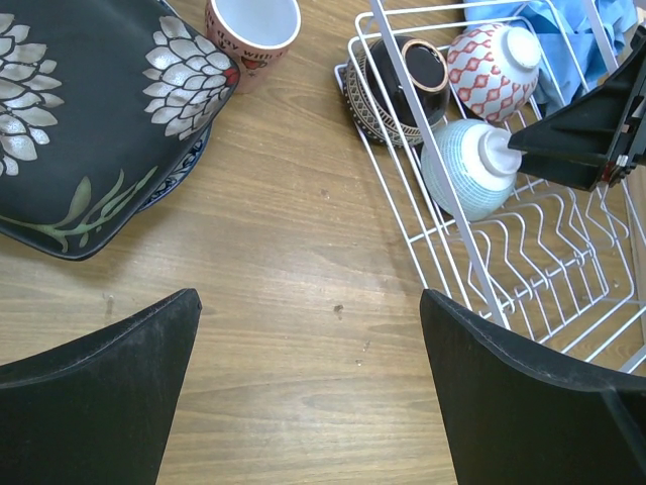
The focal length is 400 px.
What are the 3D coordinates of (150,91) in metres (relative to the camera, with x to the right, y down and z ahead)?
(-0.125, -0.112, 0.281)

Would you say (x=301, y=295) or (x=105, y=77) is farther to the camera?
(x=301, y=295)

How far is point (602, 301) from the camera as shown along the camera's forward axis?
54.6 cm

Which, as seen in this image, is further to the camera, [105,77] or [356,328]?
[356,328]

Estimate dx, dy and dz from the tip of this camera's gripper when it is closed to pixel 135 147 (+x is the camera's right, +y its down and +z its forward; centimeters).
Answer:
(-12.3, -8.7, 11.7)

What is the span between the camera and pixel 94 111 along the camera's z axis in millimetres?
263

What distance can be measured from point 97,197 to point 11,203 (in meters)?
0.043

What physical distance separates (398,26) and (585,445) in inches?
19.60

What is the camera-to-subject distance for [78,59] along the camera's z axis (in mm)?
266

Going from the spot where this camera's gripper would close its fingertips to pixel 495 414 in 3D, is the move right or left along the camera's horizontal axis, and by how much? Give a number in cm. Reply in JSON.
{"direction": "right", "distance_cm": 4.3}

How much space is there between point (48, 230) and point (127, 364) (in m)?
0.170

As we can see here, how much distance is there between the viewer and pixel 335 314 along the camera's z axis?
373 mm

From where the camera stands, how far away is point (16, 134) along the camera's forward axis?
23.9 cm

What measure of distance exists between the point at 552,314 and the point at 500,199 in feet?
0.633

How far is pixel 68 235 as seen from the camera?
0.225 m

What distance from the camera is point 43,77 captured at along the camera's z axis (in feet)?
0.835

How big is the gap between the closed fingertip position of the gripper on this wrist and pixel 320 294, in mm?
222

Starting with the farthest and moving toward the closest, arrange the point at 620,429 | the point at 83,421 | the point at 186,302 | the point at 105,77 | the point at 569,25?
the point at 569,25
the point at 105,77
the point at 186,302
the point at 83,421
the point at 620,429

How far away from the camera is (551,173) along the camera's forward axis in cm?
42.2

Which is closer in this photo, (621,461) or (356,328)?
(621,461)

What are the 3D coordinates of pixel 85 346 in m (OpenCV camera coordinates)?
(-0.056, 0.023, 0.091)

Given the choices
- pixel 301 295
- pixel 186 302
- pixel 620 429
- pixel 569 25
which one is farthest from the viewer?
pixel 569 25

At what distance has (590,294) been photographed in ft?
1.764

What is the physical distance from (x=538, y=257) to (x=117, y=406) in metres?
0.523

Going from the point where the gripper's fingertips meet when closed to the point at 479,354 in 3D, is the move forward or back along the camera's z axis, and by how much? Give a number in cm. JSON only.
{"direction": "back", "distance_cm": 5.6}

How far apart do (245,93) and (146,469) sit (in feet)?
1.087

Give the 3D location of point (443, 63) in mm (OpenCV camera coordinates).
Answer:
(113, -176, 376)
